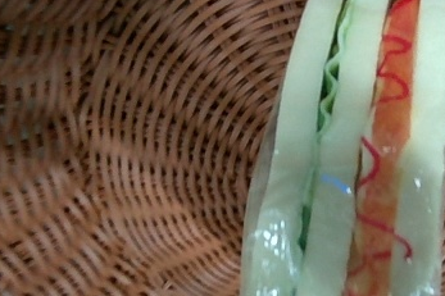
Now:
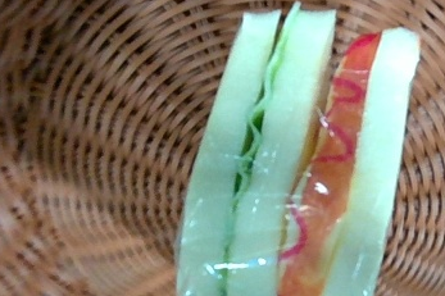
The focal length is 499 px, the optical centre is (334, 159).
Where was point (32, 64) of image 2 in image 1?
[108, 17]
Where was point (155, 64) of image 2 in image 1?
[232, 29]
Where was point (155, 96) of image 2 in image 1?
[227, 62]
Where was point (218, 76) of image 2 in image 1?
[292, 42]
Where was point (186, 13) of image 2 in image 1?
out of view
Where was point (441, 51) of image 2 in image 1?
out of view
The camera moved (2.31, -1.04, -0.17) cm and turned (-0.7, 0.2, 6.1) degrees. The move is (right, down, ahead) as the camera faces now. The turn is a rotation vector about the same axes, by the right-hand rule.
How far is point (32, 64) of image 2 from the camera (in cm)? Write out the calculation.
Same point in image 1: (108, 17)
Lens distortion: small
With the camera's turn undone = (108, 17) rotated by (0.7, -0.2, -6.1) degrees = (91, 35)
Parallax in x = 91 - 32 = 59 px
Pixels from centre = 91 - 334 = -243 px
Depth = (focal length × move right - pixels from centre × move ahead) / parallax = (499 × 2.31 - (-243) × (-0.17)) / 59 = (1152.69 - 41.31) / 59 = 1111.38 / 59 = 18.8 cm
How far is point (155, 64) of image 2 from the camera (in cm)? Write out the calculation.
Same point in image 1: (232, 29)
Lens distortion: small
With the camera's turn undone = (232, 29) rotated by (0.7, -0.2, -6.1) degrees = (216, 34)
Parallax in x = 216 - 155 = 61 px
Pixels from centre = 216 - 334 = -118 px
Depth = (focal length × move right - pixels from centre × move ahead) / parallax = (499 × 2.31 - (-118) × (-0.17)) / 61 = (1152.69 - 20.06) / 61 = 1132.63 / 61 = 18.6 cm
